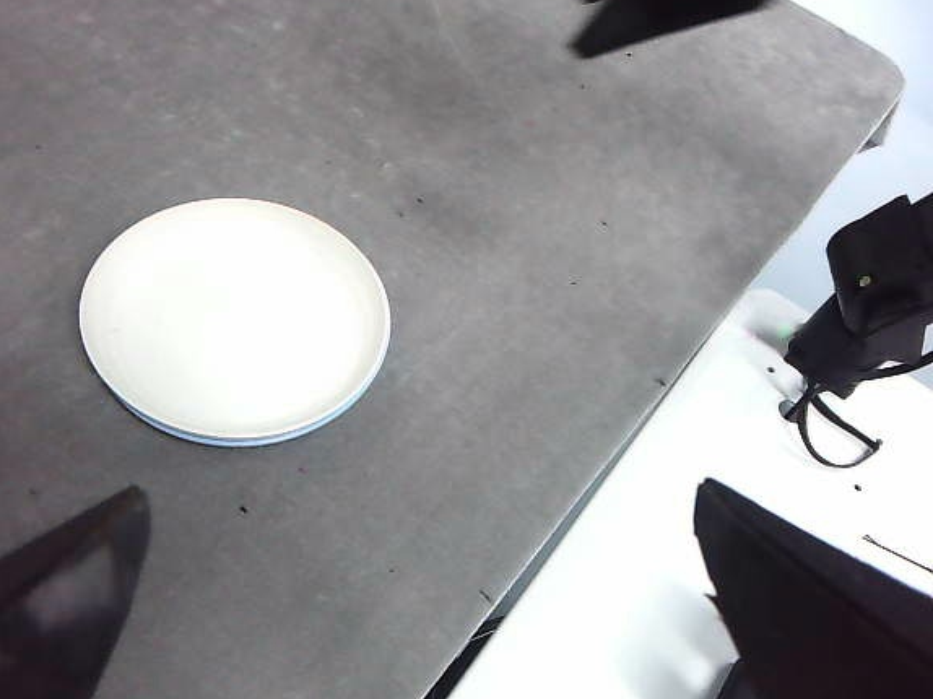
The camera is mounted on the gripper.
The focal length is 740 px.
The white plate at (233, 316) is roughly 21.0 centimeters across.
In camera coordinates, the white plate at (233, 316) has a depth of 52.9 centimeters.
